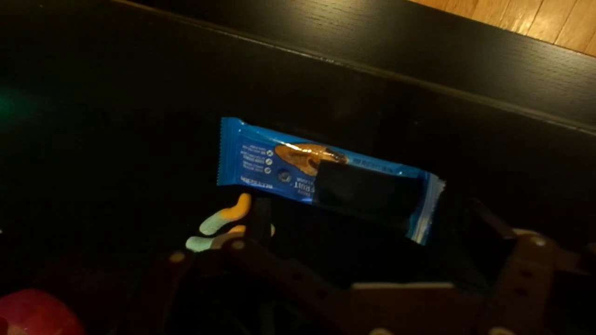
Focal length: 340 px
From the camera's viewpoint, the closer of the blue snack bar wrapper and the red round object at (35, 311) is the blue snack bar wrapper.
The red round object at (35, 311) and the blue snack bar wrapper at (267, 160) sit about 28.8 cm from each other.
